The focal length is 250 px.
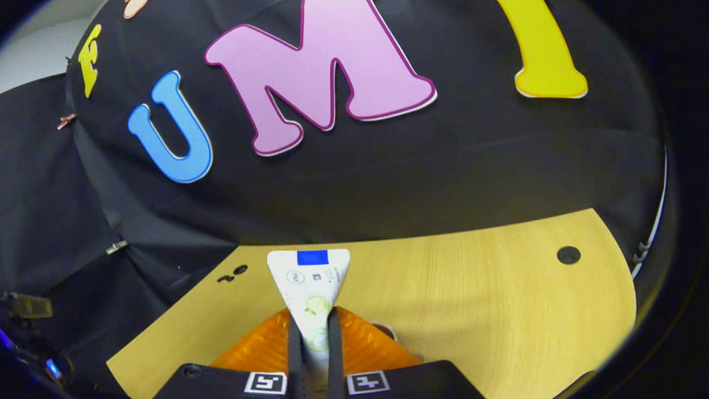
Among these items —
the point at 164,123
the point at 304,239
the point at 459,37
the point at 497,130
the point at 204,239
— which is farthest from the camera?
the point at 204,239

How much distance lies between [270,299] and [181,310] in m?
0.312

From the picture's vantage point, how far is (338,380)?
0.215 ft

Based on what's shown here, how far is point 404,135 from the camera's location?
15.85 inches

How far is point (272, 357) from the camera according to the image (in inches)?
3.02

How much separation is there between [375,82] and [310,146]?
18.3 cm

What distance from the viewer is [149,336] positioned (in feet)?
1.287

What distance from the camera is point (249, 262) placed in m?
0.713

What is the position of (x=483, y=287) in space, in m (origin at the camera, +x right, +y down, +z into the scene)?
(0.239, 0.176, 0.371)

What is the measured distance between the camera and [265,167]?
50.2cm

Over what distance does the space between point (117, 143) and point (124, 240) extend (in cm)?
48.9

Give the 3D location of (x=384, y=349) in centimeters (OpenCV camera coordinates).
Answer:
(1.6, 7.3, 8.8)

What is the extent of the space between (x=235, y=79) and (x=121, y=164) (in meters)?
0.640

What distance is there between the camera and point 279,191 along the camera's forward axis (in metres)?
0.550

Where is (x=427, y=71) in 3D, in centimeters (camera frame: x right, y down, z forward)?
(12.2, -22.2, 32.3)

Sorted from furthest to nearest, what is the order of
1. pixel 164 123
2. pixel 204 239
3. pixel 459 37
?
pixel 204 239 → pixel 164 123 → pixel 459 37

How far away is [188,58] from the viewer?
34.7 centimetres

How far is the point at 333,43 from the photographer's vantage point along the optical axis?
315 mm

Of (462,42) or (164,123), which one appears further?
(164,123)

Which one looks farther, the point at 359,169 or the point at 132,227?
the point at 132,227

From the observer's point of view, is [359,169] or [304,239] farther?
[304,239]

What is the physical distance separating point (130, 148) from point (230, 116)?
456 mm

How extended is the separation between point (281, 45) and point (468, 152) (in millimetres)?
384
